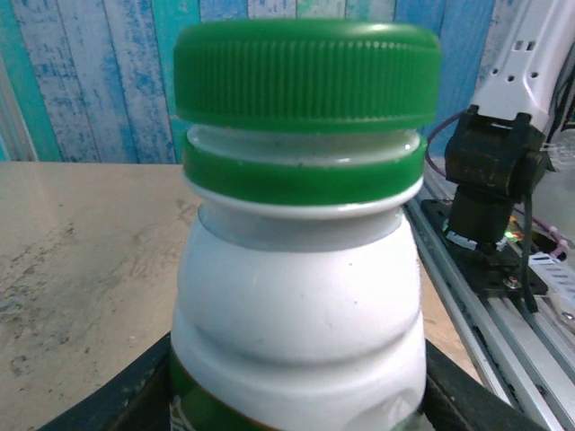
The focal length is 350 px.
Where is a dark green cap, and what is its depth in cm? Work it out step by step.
Pixel: (272, 75)
Opposite edges: (307, 20), (307, 132)
Apparent size = 132 − 20 = 112 px
Actual size ≈ 1.2 cm
Distance = focal length × actual size / apparent size = 350 × 1.2 / 112 = 3.8 cm
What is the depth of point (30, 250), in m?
0.402
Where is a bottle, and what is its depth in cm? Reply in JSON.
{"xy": [298, 325], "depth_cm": 5.0}
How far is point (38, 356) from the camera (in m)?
0.275
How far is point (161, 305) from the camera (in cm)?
32.6
